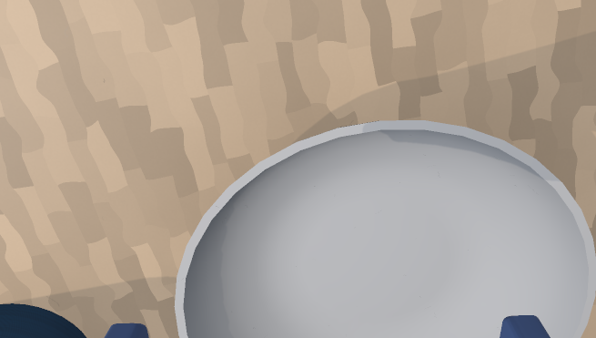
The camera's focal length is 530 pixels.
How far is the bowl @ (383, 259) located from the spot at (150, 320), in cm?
~10.5 cm
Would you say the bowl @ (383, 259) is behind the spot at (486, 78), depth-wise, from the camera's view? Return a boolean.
true
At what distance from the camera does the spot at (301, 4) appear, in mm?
It's roughly 175 mm from the lens.
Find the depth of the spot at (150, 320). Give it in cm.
Somewhere near 23.5 cm.
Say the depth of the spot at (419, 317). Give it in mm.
About 230 mm.
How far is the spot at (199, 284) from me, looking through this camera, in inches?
About 7.6 in from the camera.
